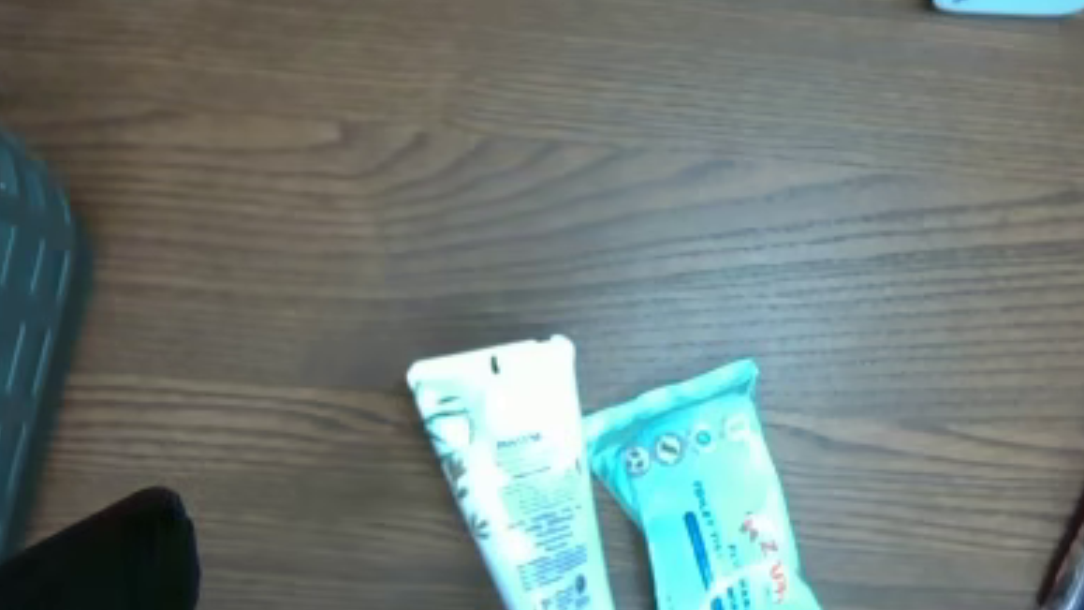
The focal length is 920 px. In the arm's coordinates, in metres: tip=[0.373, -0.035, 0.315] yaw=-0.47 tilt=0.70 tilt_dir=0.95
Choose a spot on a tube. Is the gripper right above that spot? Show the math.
Tube: pixel (495, 394)
Where the gripper would land: (568, 464)
Gap right in the image ≈ -0.031 m
Gap up in the image ≈ 0.028 m
Image right, in the arm's axes = (cos(yaw), sin(yaw)) = (cos(-0.47), sin(-0.47)) = (0.892, -0.453)
Image up, in the arm's axes = (-sin(yaw), cos(yaw)) = (0.453, 0.892)
Move = gap right · image right + gap up · image up = -0.031 · (0.892, -0.453) + 0.028 · (0.453, 0.892) = (-0.015, 0.039) m
Goal = tip + move = (0.373, -0.035) + (-0.015, 0.039) = (0.358, 0.004) m
Length of the move = √((-0.015)² + 0.039²) = 0.042 m
Lined up (within 0.02 m)? 0.042 ≥ 0.02, so no
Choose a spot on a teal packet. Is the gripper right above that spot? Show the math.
Teal packet: pixel (683, 459)
Where the gripper would land: (568, 464)
Gap right in the image ≈ 0.049 m
Gap up in the image ≈ 0.003 m
Image right, in the arm's axes = (cos(yaw), sin(yaw)) = (cos(-0.47), sin(-0.47)) = (0.892, -0.453)
Image up, in the arm's axes = (-sin(yaw), cos(yaw)) = (0.453, 0.892)
Move = gap right · image right + gap up · image up = 0.049 · (0.892, -0.453) + 0.003 · (0.453, 0.892) = (0.045, -0.020) m
Goal = tip + move = (0.373, -0.035) + (0.045, -0.020) = (0.418, -0.055) m
Length of the move = √(0.045² + (-0.020)²) = 0.049 m
Lined up (within 0.02 m)? 0.049 ≥ 0.02, so no
